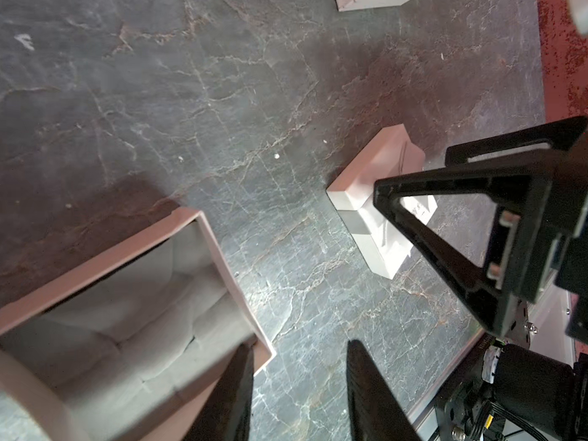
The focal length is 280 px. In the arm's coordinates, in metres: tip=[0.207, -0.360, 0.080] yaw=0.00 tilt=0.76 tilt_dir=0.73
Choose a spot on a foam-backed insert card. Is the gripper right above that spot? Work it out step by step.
Foam-backed insert card: at (391, 155)
Where the gripper would land: (238, 308)
Error right in the image ~ 0.110 m
Error up in the image ~ 0.076 m
Image right, in the arm's axes = (cos(yaw), sin(yaw)) = (cos(0.00), sin(0.00)) = (1.000, 0.000)
Image up, in the arm's axes = (-sin(yaw), cos(yaw)) = (0.000, 1.000)
Move = error right * image right + error up * image up = 0.110 * (1.000, 0.000) + 0.076 * (0.000, 1.000) = (0.110, 0.076) m
Goal = tip + move = (0.207, -0.360) + (0.110, 0.076) = (0.317, -0.284) m
Distance to move = sqrt(0.110**2 + 0.076**2) = 0.134 m
Lined up (within 0.02 m)? 0.134 >= 0.02, so no
